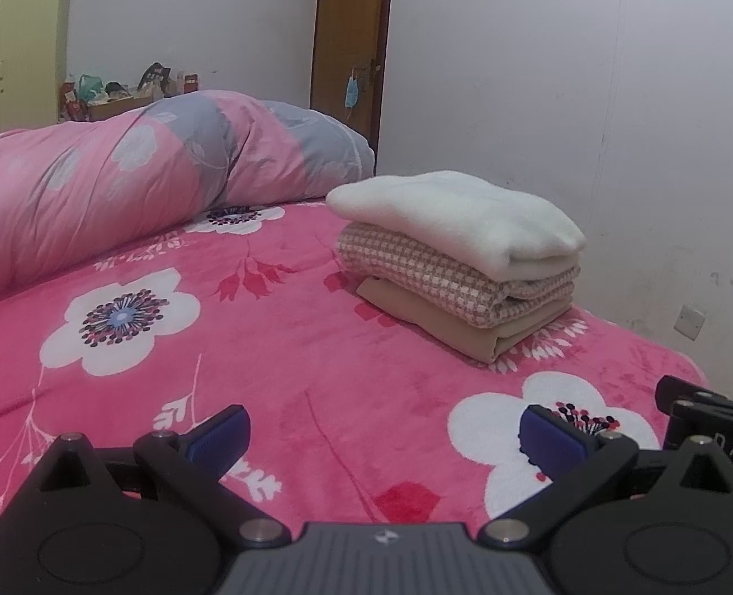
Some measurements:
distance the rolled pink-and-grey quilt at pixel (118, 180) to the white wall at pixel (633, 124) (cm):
136.1
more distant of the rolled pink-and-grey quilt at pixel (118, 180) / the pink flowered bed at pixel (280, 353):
rolled pink-and-grey quilt
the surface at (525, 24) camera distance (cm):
122.5
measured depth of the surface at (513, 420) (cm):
38.3
